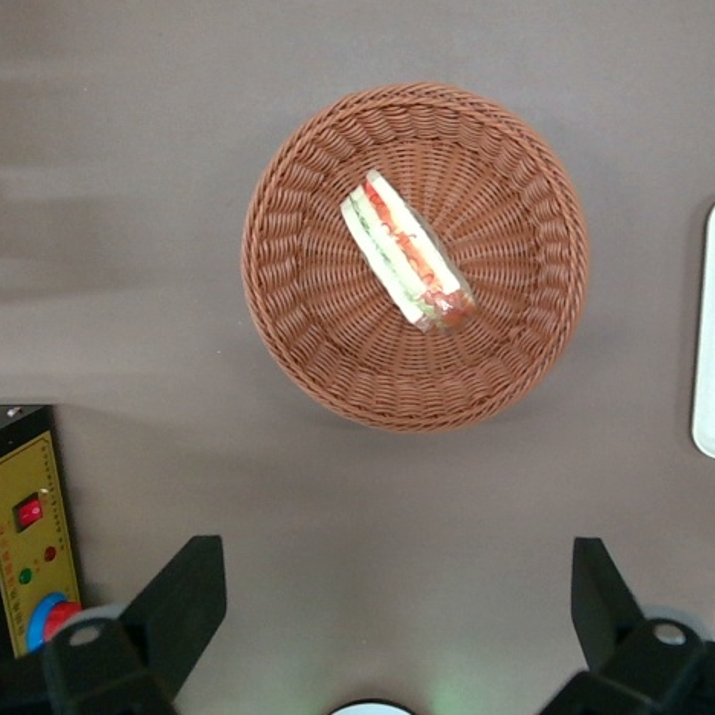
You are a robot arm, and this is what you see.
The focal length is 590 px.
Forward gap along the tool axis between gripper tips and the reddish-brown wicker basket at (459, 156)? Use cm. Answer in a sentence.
The forward offset of the reddish-brown wicker basket at (459, 156) from the gripper's fingertips along the gripper's pointing direction is 38.9 centimetres.
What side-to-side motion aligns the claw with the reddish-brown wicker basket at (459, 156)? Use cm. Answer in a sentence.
Measured sideways from the fingers, the position of the reddish-brown wicker basket at (459, 156) is 2.5 centimetres to the right.
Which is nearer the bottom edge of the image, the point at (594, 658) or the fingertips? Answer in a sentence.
The point at (594, 658) is nearer the bottom of the image than the fingertips.
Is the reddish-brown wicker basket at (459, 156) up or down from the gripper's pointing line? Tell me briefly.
It's up.
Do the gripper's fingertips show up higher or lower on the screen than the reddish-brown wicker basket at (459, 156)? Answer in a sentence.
The gripper's fingertips are lower in the image.
